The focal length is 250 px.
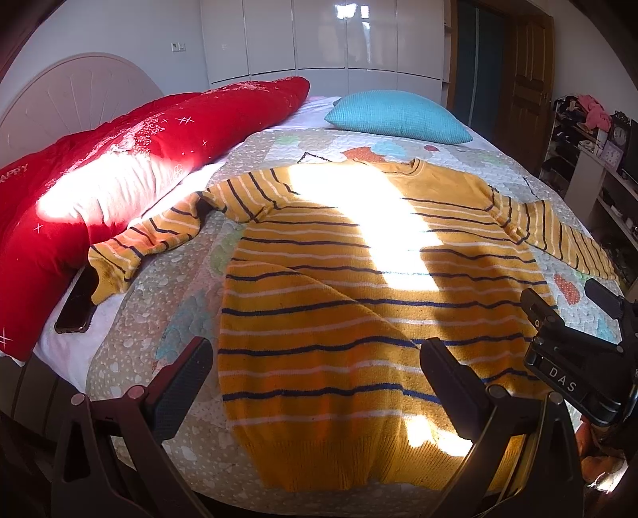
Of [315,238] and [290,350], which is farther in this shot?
[315,238]

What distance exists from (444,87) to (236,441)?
3.182 metres

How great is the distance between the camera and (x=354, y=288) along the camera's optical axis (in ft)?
0.793

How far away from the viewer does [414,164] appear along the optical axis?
1.413 ft

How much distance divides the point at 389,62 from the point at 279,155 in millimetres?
1864

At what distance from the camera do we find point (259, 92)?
26.18 inches

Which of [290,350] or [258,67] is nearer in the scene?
[290,350]

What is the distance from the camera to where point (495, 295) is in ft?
0.708

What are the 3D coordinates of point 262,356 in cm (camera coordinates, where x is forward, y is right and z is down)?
(19.0, -4.4, 7.4)

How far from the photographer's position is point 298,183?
411 mm

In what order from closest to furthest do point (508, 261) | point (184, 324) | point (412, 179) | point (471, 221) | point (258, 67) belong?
1. point (184, 324)
2. point (508, 261)
3. point (471, 221)
4. point (412, 179)
5. point (258, 67)

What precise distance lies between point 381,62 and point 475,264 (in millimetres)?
2121

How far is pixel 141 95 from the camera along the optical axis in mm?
961

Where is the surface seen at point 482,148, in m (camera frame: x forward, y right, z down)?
(0.635, 0.575, -0.407)

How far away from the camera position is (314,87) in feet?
5.654

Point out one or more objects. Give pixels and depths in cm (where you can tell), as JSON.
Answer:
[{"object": "red quilt", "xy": [119, 171], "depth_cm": 30.8}, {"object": "turquoise pillow", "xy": [398, 116], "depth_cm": 55.9}, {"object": "phone", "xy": [78, 302]}, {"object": "yellow sweater", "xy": [339, 302], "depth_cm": 21.9}]

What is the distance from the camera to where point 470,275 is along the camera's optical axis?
0.243m

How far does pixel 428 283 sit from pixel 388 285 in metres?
0.044
